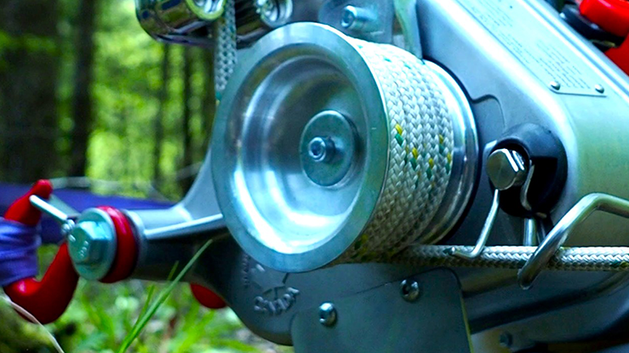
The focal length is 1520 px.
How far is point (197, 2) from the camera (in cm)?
71.4
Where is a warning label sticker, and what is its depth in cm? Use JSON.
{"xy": [523, 35], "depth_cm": 68.5}
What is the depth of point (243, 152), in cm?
68.3
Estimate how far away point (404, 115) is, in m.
0.630
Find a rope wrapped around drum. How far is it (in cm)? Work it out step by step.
Pixel: (340, 150)
Edges: (215, 150), (476, 148)
Size in pixels = sqrt((476 - 215)^2 + (150 - 148)^2) = 261 px
Actual size ≈ 11.2 cm
Distance = focal length * actual size / size in pixels = 1520 * 11.2 / 261 = 65.2 cm
